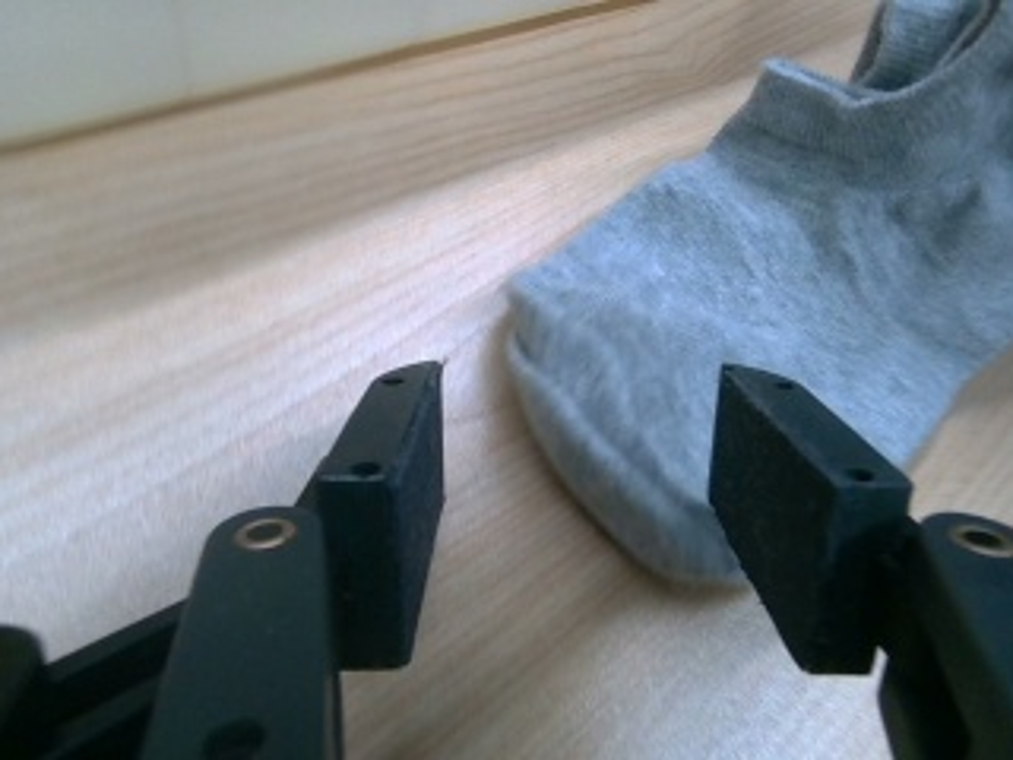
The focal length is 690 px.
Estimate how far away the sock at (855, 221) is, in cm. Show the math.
Real size ~ 7.6 cm
Edge pixels: (751, 97), (980, 369)
Size in the image = sqrt((980 - 751)**2 + (369 - 97)**2) = 356 px
Depth = focal length * real size / size in the image = 690 * 7.6 / 356 = 14.7 cm
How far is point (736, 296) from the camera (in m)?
0.14
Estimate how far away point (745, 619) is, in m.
0.11
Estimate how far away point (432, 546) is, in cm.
10.4
